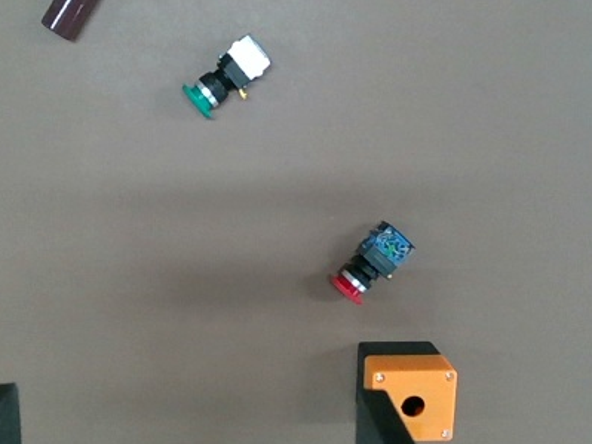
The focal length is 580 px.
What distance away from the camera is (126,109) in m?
0.518

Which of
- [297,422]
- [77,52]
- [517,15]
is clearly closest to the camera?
[77,52]

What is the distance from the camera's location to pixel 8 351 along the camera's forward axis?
1.831ft

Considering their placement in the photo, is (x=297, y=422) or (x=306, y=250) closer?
(x=306, y=250)

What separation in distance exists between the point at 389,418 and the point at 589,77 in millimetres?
529

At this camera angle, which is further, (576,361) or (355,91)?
(576,361)

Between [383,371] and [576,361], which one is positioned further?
[576,361]

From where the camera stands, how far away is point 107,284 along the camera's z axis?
55.4 centimetres

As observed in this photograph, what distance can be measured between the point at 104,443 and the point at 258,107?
1.252ft

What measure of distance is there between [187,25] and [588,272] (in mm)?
461

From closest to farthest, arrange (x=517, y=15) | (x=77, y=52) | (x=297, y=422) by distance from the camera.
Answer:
(x=77, y=52), (x=517, y=15), (x=297, y=422)

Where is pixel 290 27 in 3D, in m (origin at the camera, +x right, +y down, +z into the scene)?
(-0.006, -0.178, 0.519)

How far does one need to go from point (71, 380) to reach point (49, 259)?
13.0 centimetres

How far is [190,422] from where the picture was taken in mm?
598

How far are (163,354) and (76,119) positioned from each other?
0.248 metres

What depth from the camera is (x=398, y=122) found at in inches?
21.72

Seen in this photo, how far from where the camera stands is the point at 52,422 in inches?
22.88

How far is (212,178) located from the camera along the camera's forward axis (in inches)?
21.38

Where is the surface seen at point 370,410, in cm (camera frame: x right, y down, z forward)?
(1.7, 4.4, 14.0)

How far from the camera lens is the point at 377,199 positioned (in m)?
0.567

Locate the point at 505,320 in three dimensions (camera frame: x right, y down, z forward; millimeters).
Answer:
(209, 98, 611)

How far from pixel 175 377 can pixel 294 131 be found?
27.6 centimetres

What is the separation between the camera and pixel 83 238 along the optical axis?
541 millimetres
